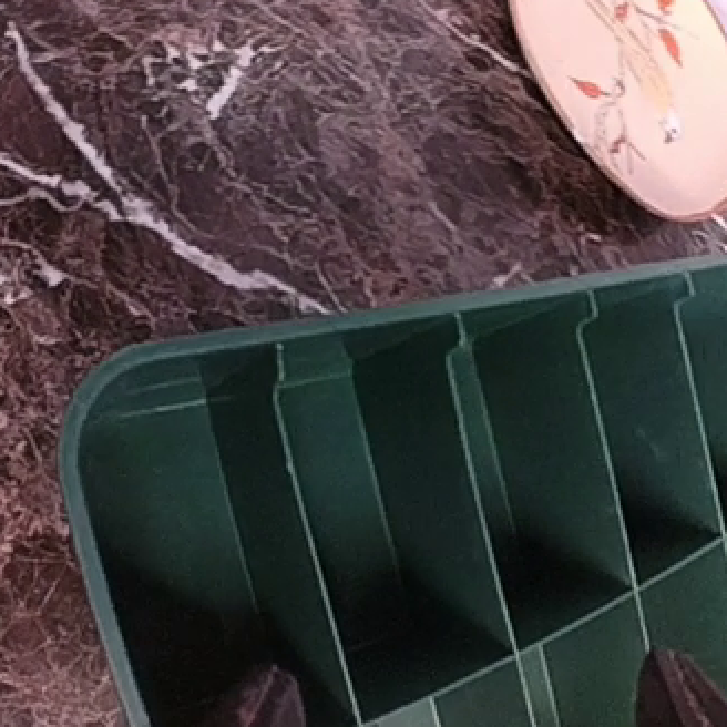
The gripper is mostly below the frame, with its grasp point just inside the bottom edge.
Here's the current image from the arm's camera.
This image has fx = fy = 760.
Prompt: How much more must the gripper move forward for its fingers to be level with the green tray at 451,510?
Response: 5.2 inches.

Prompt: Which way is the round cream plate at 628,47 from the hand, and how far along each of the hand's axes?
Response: 3.9 inches to the right, 1.8 inches up, 15.3 inches forward.

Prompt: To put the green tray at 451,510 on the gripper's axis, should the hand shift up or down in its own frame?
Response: Down.

